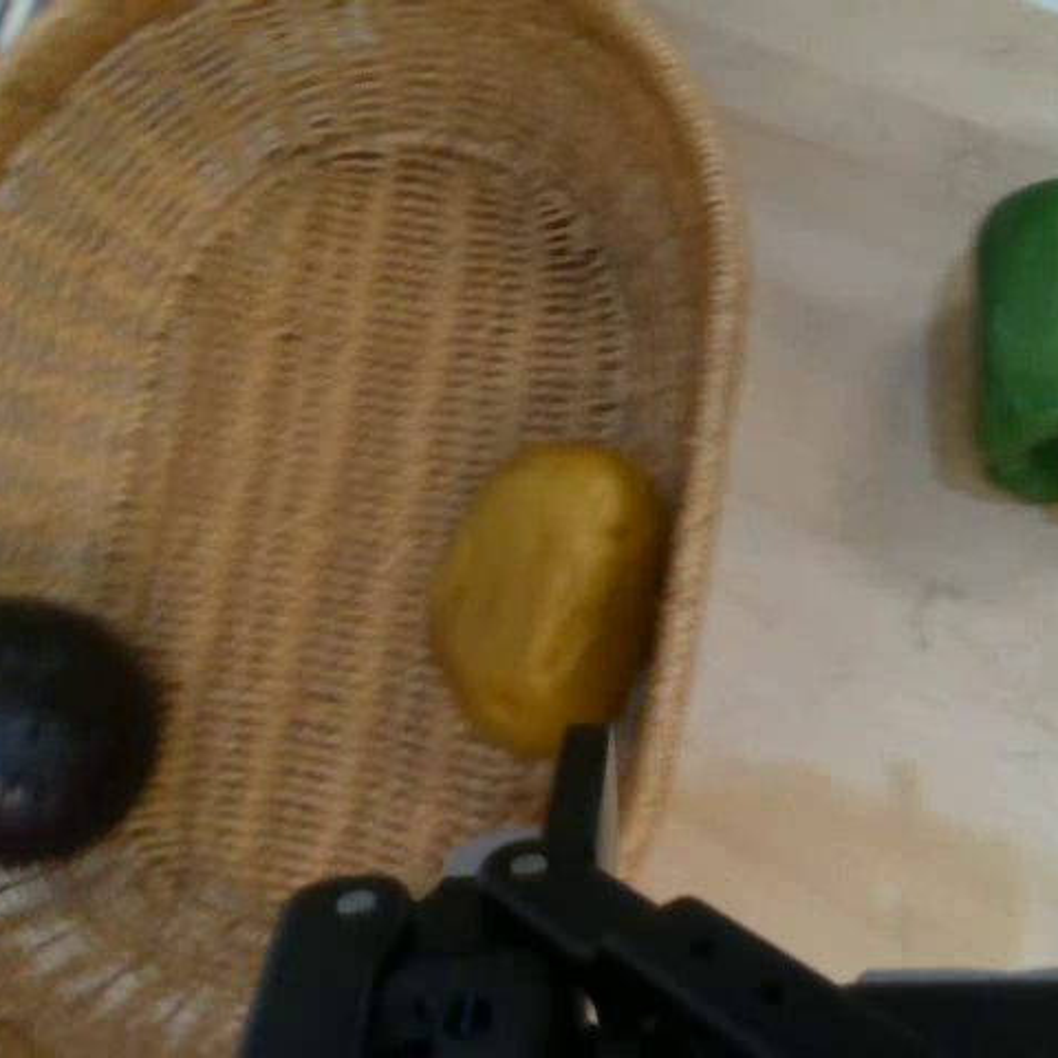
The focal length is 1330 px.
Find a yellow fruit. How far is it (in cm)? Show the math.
Location: (545, 605)
Endpoints: (480, 735), (619, 457)
Apparent span = √((619 - 480)² + (735 - 457)²) = 311 px
Physical span ≈ 8.7 cm
Depth = focal length × physical span / apparent span = 1330 × 8.7 / 311 = 37.2 cm
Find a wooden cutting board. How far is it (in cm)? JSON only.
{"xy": [959, 693], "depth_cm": 39.4}
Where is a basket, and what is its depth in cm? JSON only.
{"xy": [294, 258], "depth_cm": 45.4}
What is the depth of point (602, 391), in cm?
42.4
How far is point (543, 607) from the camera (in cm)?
35.6
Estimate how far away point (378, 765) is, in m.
0.415
